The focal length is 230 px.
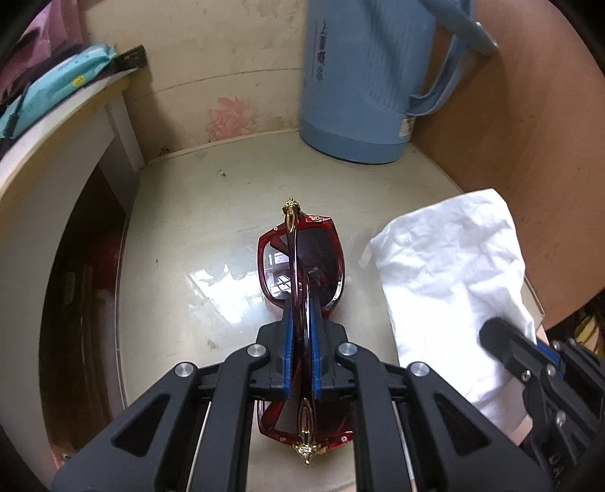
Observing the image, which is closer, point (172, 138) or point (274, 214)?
point (274, 214)

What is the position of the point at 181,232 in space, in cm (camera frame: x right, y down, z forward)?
(-10.9, -1.3, 19.4)

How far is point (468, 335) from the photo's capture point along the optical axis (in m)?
0.095

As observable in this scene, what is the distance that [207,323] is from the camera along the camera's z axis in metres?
0.148

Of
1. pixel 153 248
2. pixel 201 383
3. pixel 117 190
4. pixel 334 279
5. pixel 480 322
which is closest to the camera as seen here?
pixel 201 383

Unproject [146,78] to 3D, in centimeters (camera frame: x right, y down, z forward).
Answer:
(-21.3, -23.1, 20.3)

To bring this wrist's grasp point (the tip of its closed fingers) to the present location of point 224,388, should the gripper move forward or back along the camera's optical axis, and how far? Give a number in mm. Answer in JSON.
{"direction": "back", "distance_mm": 72}

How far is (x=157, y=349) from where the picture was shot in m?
0.132

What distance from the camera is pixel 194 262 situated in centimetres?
17.6

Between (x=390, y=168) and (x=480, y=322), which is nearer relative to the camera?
(x=480, y=322)

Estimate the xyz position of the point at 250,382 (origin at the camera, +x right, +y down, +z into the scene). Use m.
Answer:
(-0.017, 0.046, 0.068)

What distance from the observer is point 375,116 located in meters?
0.209

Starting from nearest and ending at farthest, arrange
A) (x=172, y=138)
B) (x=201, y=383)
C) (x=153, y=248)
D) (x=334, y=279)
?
1. (x=201, y=383)
2. (x=334, y=279)
3. (x=153, y=248)
4. (x=172, y=138)

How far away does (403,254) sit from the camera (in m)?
0.116

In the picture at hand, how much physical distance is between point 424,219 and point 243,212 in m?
0.156

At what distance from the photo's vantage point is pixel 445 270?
10.7 centimetres

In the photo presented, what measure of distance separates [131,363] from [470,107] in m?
0.431

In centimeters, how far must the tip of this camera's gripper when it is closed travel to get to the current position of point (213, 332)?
6.6

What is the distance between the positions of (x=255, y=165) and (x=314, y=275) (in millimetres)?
168

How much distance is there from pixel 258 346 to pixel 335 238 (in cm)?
9.0

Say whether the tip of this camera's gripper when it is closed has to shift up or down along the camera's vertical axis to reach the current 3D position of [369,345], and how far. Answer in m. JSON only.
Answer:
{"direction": "down", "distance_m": 0.032}

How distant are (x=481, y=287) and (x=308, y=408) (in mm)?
106

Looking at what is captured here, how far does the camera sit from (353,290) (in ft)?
0.551

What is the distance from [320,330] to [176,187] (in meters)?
0.227

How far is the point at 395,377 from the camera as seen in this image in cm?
6.9

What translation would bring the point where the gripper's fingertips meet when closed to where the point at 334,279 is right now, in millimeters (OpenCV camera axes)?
(21, -14, 13)

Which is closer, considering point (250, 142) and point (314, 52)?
point (314, 52)
